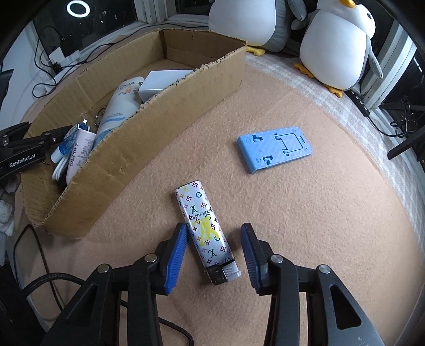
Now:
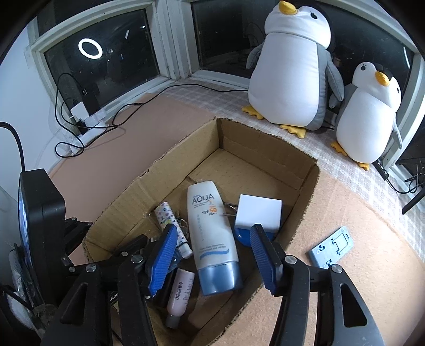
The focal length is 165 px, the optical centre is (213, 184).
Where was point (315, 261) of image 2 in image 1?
[246, 153]
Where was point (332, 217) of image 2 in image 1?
[280, 115]
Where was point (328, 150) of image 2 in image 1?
[289, 69]
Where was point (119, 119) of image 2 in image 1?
[91, 57]
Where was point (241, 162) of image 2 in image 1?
[179, 65]
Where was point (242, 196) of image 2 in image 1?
[151, 72]
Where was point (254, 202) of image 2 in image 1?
[161, 74]
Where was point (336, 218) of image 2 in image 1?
[287, 118]
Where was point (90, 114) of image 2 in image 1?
[65, 56]
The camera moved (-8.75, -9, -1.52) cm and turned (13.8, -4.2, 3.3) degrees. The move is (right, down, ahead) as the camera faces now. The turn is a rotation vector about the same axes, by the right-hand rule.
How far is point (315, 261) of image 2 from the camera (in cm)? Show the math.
Same point in image 1: (246, 153)
Lens distortion: too large to triangulate
Depth by eye ≈ 15.7 cm
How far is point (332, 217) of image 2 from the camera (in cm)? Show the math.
Same point in image 1: (280, 115)
Lens distortion: too large to triangulate
Depth by eye ≈ 19.1 cm
